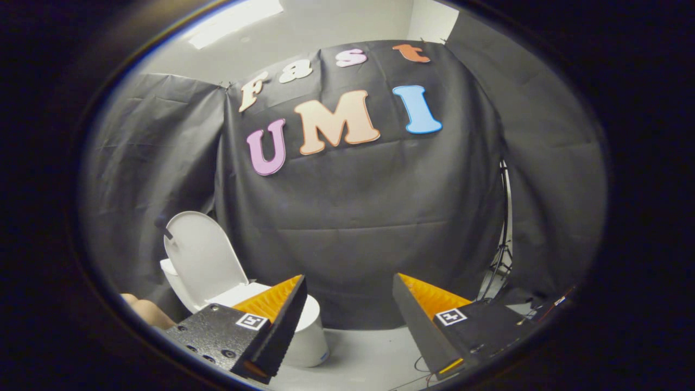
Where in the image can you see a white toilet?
(309, 339)

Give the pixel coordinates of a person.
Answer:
[146,310]

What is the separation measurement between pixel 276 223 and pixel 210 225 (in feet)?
1.15

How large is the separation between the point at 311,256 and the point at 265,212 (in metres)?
0.35

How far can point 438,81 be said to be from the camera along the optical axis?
561mm

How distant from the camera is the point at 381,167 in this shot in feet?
2.18

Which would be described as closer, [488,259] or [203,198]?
[488,259]

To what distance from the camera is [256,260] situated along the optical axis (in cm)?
84.2

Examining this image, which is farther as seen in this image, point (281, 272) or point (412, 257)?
point (281, 272)

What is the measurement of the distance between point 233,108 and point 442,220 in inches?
57.35

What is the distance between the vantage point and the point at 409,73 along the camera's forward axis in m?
0.59

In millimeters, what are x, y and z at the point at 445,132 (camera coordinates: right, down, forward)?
(374, -311, 581)

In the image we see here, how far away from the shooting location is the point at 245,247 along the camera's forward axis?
2.800 feet

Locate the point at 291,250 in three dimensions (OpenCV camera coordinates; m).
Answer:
(-0.292, 0.279, 0.776)

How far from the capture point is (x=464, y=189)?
58.0cm

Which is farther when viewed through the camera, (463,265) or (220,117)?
(220,117)

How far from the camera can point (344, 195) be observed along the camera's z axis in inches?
27.66

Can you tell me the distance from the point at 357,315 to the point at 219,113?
170.8cm

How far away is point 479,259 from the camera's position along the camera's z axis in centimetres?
59.6
